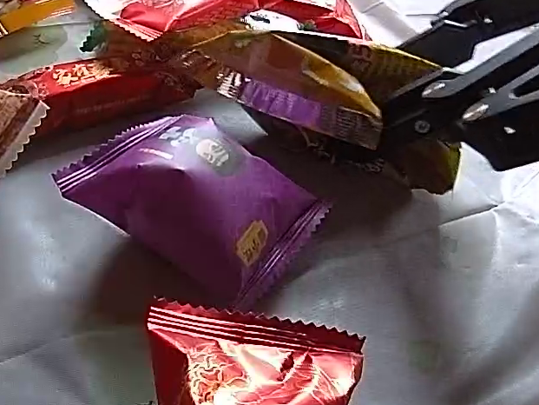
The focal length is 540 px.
[request] Which 3D move takes the shiny red foil snack packet near (253,392) to the purple packet near (175,184), stated as camera left/right, up/down and forward/back distances?
A) 1.9 cm to the left / 4.7 cm up / 2.6 cm forward
B) 1.9 cm to the left / 4.7 cm down / 2.6 cm forward
[reply] A
[request] Would the gripper, opening to 2 cm, be too small for the purple packet near (175,184)?
A) No
B) Yes
[reply] B
